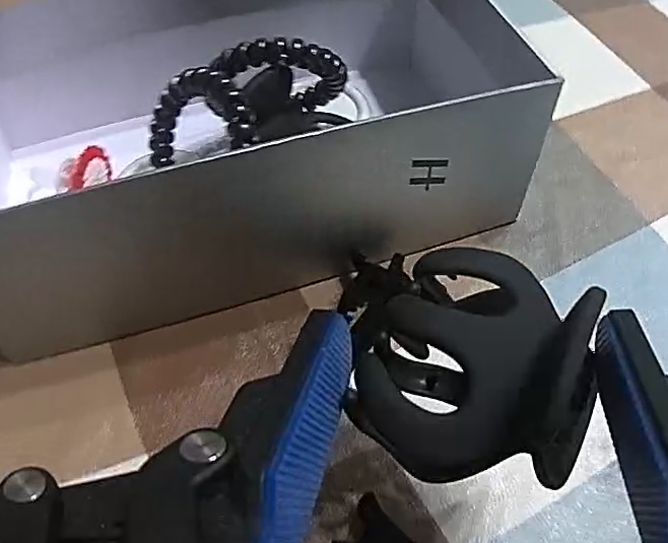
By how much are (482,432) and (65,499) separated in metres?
0.070

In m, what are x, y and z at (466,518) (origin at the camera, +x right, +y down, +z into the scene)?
(0.033, 0.069, 0.161)

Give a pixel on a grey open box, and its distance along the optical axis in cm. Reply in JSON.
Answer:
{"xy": [228, 221], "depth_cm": 16.5}

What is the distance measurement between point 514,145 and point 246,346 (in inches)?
4.03

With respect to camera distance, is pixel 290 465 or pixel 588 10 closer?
pixel 290 465

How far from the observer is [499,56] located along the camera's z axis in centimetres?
19.1

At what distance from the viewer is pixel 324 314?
4.71 inches

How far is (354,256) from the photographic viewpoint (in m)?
0.196

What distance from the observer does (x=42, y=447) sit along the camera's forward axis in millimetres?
170

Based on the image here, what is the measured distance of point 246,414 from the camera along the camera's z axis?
3.72 inches

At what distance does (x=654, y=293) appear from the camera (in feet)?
0.652

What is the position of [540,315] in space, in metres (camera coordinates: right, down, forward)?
(0.040, 0.009, 0.117)

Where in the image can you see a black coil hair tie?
[243,121]

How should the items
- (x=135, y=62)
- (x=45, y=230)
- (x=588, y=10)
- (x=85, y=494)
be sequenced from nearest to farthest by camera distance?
(x=85, y=494)
(x=45, y=230)
(x=135, y=62)
(x=588, y=10)

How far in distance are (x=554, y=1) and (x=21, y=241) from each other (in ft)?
0.952

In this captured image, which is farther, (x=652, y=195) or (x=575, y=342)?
(x=652, y=195)

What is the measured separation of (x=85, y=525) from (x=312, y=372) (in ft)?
0.151

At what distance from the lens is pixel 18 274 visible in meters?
0.152

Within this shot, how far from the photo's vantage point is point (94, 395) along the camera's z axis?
0.591 feet
